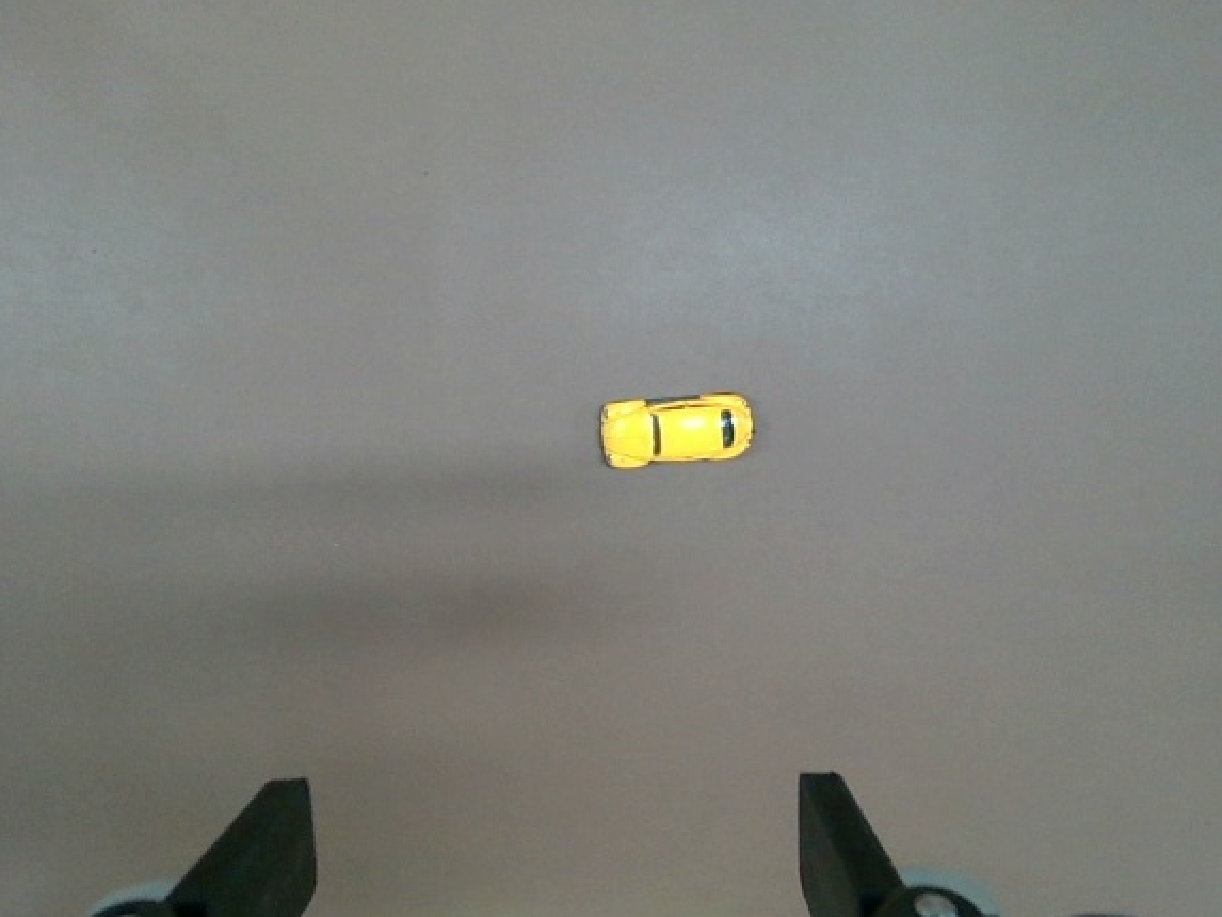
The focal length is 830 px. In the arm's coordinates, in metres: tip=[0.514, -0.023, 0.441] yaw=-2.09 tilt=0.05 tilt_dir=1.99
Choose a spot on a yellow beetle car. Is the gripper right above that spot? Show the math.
Yellow beetle car: pixel (677, 429)
Spot straight below the gripper: (609, 474)
Error right in the picture: about 0.047 m
Error up in the picture: about 0.035 m
Picture right, in the arm's axes = (cos(yaw), sin(yaw)) = (cos(-2.09), sin(-2.09)) = (-0.496, -0.868)
Picture up, in the arm's axes = (-sin(yaw), cos(yaw)) = (0.868, -0.496)
Move = error right * picture right + error up * picture up = 0.047 * (-0.496, -0.868) + 0.035 * (0.868, -0.496) = (0.007, -0.058) m
Target = tip + move = (0.514, -0.023) + (0.007, -0.058) = (0.521, -0.081) m
Distance to move = sqrt(0.007^2 + (-0.058)^2) = 0.058 m
Lined up (within 0.02 m)? 0.058 >= 0.02, so no
